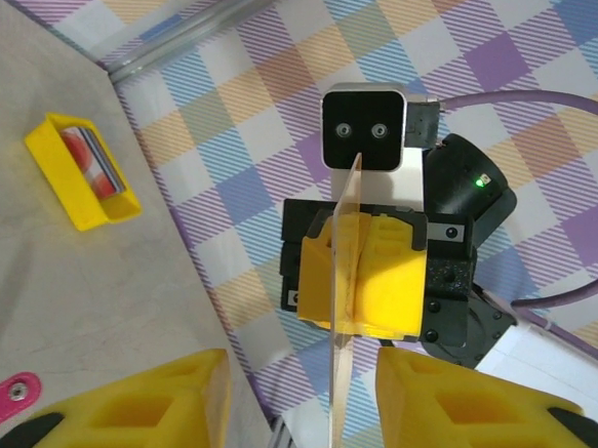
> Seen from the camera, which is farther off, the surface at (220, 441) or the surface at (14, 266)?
The surface at (14, 266).
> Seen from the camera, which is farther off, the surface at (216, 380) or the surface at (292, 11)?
The surface at (292, 11).
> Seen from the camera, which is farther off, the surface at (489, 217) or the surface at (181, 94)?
The surface at (181, 94).
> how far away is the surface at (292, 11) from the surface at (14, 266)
68.7 centimeters.
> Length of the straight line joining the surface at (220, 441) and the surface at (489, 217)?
26.0 centimeters.
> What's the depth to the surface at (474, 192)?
27.4 centimeters.
